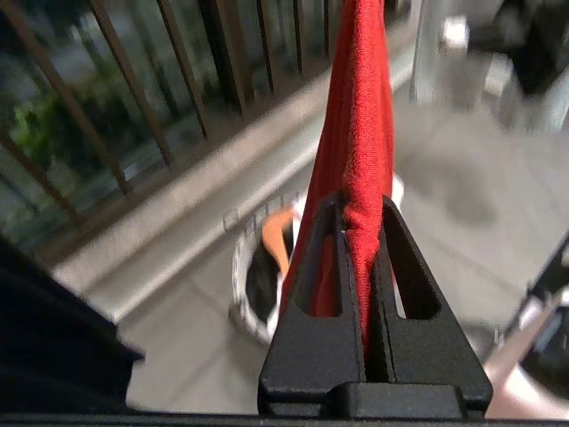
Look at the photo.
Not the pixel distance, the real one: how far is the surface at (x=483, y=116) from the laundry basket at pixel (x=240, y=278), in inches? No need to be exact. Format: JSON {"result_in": 50}
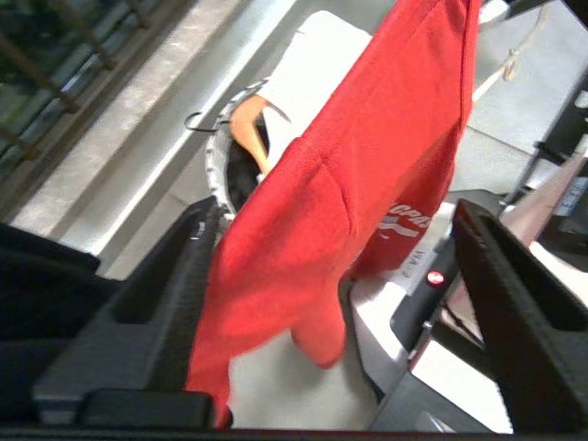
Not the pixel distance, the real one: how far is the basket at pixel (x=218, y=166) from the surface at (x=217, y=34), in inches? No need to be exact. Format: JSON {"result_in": 15}
